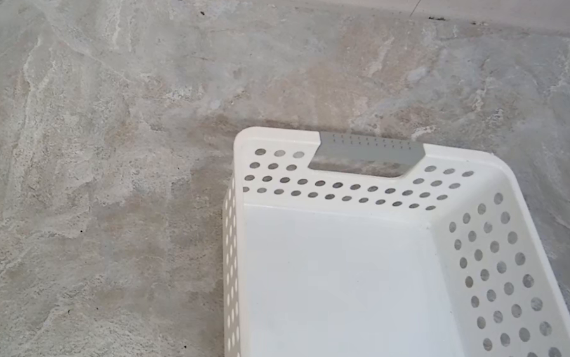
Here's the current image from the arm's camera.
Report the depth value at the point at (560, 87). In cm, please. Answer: 54.7 cm
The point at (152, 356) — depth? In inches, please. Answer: 11.3 in
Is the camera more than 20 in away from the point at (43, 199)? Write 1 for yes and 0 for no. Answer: 0
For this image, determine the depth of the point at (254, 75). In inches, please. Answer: 17.3 in
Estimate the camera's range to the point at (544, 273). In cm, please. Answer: 33.8 cm
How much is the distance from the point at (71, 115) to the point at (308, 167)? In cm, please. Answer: 21.2 cm
